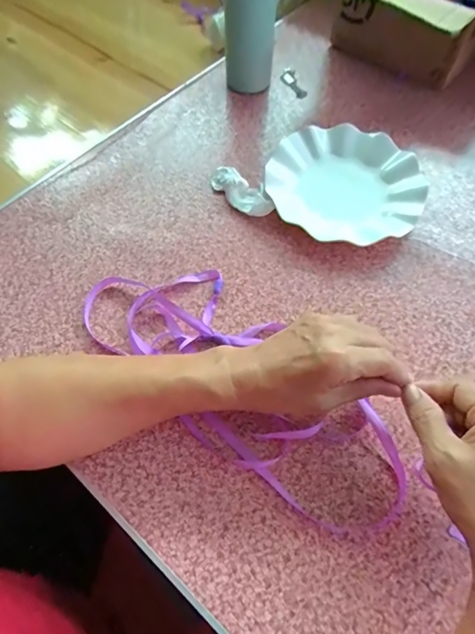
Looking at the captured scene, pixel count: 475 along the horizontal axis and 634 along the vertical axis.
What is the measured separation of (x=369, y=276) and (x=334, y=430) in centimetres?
17.2

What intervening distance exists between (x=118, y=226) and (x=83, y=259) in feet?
0.185

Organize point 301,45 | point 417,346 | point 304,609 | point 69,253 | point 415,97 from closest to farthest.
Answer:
point 304,609, point 417,346, point 69,253, point 415,97, point 301,45

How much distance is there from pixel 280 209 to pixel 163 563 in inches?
14.37

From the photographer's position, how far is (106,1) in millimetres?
845

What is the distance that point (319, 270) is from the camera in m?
0.428

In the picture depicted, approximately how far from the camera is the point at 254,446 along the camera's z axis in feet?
1.129

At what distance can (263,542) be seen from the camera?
310mm

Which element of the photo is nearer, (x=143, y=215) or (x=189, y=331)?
(x=189, y=331)

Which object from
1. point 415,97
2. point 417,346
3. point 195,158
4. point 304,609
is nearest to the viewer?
point 304,609

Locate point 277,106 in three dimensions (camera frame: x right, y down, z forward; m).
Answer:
(0.055, -0.294, 0.543)

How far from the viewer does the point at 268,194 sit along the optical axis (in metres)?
0.455

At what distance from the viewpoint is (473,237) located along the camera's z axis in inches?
17.53

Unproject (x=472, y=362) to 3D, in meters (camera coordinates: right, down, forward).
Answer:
(0.229, 0.044, 0.380)

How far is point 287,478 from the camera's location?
0.331m

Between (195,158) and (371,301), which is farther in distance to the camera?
(195,158)

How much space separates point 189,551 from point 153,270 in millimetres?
270

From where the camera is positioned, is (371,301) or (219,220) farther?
(219,220)

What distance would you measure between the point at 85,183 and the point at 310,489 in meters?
0.430

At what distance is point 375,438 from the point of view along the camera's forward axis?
0.347 metres

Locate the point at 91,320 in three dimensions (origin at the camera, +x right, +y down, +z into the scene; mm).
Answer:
(-150, 3, 401)

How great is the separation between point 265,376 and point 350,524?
0.143 meters

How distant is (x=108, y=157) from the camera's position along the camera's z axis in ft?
1.660
